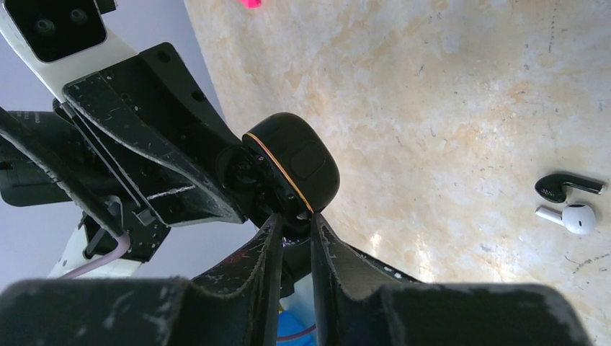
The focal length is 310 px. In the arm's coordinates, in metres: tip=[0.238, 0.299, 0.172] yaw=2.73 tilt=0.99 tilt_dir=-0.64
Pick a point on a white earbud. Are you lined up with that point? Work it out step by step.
White earbud: pixel (578, 218)
Spot straight below the gripper: (336, 199)
Offset right in the picture: about 0.075 m
Offset up in the picture: about -0.023 m
Picture right, in the arm's axes = (cos(yaw), sin(yaw)) = (cos(2.73), sin(2.73)) = (-0.916, 0.400)
Picture up, in the arm's axes = (-sin(yaw), cos(yaw)) = (-0.400, -0.916)
Move = offset right * picture right + offset up * picture up = 0.075 * (-0.916, 0.400) + (-0.023) * (-0.400, -0.916) = (-0.059, 0.051) m
Goal = tip + move = (0.238, 0.299) + (-0.059, 0.051) = (0.179, 0.350) m
Distance to move = sqrt((-0.059)^2 + 0.051^2) = 0.078 m
Lined up (within 0.02 m)? 0.078 >= 0.02, so no
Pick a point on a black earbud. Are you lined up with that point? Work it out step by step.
Black earbud: pixel (550, 185)
Spot straight below the gripper: (336, 199)
Offset right in the picture: about 0.054 m
Offset up in the picture: about -0.012 m, ignoring height (the point only appears above the landing spot because of the viewpoint)
Picture right, in the arm's axes = (cos(yaw), sin(yaw)) = (cos(2.73), sin(2.73)) = (-0.916, 0.400)
Picture up, in the arm's axes = (-sin(yaw), cos(yaw)) = (-0.400, -0.916)
Move = offset right * picture right + offset up * picture up = 0.054 * (-0.916, 0.400) + (-0.012) * (-0.400, -0.916) = (-0.045, 0.033) m
Goal = tip + move = (0.238, 0.299) + (-0.045, 0.033) = (0.193, 0.332) m
Distance to move = sqrt((-0.045)^2 + 0.033^2) = 0.056 m
Lined up (within 0.02 m)? 0.056 >= 0.02, so no
